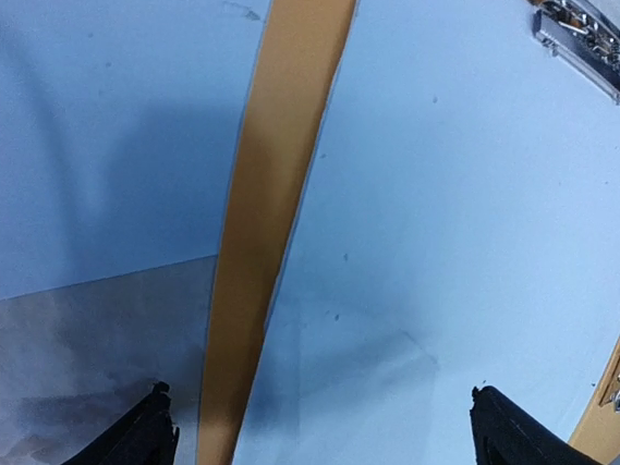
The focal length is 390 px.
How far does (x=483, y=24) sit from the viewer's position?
10.2 cm

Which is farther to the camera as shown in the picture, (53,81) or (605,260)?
(605,260)

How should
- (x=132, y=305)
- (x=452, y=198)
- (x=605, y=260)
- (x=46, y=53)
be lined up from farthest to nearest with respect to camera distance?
(x=605, y=260)
(x=452, y=198)
(x=132, y=305)
(x=46, y=53)

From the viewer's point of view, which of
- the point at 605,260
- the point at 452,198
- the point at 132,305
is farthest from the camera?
the point at 605,260

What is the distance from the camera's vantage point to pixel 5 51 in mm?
63

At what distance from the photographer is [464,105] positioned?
0.349 feet

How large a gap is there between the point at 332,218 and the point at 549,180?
0.302ft

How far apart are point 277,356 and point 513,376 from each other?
0.12m

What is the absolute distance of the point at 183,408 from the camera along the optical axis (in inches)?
3.96

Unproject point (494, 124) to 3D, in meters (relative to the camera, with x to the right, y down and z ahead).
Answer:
(0.060, -0.035, 0.112)

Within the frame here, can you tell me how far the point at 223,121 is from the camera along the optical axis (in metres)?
0.09

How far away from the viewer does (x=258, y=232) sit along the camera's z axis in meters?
0.10

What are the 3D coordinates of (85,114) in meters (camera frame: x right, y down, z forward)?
(-0.051, -0.026, 0.074)

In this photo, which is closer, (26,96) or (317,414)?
(26,96)

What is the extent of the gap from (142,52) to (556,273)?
0.17 m

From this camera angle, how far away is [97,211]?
0.264 feet

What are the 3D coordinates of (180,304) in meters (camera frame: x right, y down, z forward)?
(-0.033, 0.018, 0.093)

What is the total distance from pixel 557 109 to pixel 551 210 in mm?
40

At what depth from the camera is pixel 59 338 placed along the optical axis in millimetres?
84

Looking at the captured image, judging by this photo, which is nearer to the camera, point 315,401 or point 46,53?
point 46,53

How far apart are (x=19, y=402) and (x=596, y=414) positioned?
0.36 metres

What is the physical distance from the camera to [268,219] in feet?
0.31

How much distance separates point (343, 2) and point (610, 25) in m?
0.13
